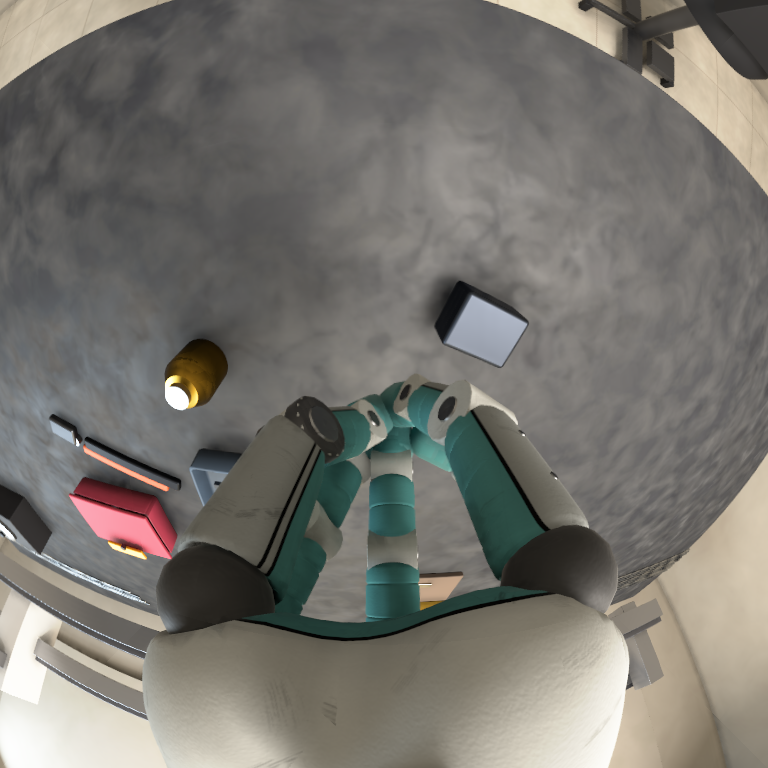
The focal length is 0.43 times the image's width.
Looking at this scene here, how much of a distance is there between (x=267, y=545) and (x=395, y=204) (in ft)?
0.627

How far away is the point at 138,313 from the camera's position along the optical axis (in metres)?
0.201

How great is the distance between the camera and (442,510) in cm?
33.5

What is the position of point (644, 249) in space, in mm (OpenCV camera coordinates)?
(208, -108, 193)

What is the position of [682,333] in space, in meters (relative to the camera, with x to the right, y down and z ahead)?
(0.298, -0.050, 0.234)

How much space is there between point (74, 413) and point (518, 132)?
467mm

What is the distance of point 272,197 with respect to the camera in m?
0.172

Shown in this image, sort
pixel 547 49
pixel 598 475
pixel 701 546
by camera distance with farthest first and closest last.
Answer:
pixel 701 546 → pixel 598 475 → pixel 547 49

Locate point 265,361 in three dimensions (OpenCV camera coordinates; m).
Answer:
(-0.086, -0.016, 0.231)

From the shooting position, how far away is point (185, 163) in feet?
0.497

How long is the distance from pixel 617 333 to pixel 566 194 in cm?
12.7

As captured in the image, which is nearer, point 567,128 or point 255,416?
point 567,128

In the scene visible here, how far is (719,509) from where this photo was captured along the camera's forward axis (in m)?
0.509

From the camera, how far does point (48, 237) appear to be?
154 mm

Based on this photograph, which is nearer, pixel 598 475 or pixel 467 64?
pixel 467 64

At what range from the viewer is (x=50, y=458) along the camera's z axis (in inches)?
11.09

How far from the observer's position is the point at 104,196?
0.150 meters

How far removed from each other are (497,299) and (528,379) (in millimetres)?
80

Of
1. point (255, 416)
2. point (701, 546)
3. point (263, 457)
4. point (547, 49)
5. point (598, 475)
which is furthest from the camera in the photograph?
point (701, 546)

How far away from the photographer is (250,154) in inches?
6.12

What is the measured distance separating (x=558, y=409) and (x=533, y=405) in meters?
0.029

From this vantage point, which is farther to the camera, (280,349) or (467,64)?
(280,349)

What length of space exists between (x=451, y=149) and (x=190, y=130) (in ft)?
0.540
